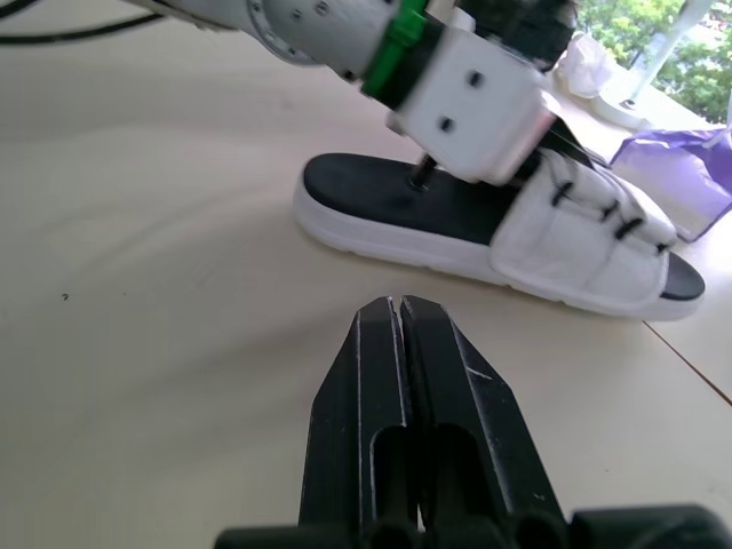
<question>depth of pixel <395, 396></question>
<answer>approx. 65 mm</answer>
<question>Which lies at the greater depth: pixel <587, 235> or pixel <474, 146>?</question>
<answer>pixel <587, 235></answer>
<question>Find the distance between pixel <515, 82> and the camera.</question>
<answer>approx. 173 mm</answer>
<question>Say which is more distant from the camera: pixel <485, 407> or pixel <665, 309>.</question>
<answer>pixel <665, 309></answer>
